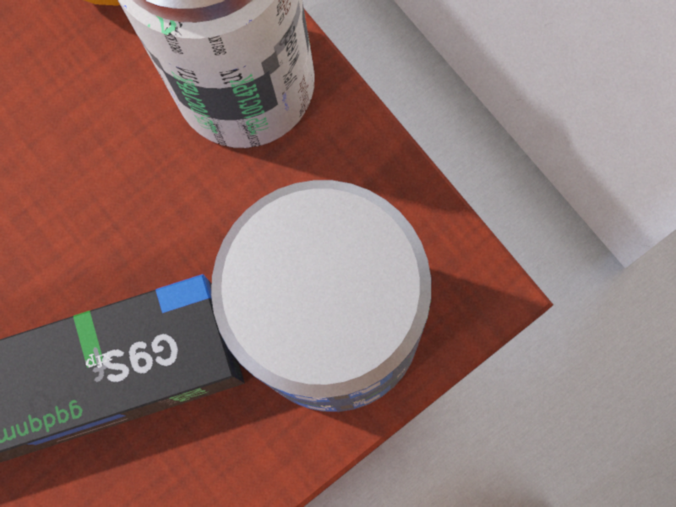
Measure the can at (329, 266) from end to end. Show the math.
True size ≈ 7.4 cm
Edge pixels: (282, 394), (359, 187)
Size in pixels = √((359 − 282)² + (394 − 187)²) = 221 px
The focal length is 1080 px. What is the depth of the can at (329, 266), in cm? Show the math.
Distance = focal length × true size / size in pixels = 1080 × 7.4 / 221 = 36.2 cm
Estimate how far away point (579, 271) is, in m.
1.12
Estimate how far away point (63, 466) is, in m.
0.46
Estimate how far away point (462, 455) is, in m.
1.09
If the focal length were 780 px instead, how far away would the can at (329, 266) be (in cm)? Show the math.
Distance = focal length × true size / size in pixels = 780 × 7.4 / 221 = 26.1 cm
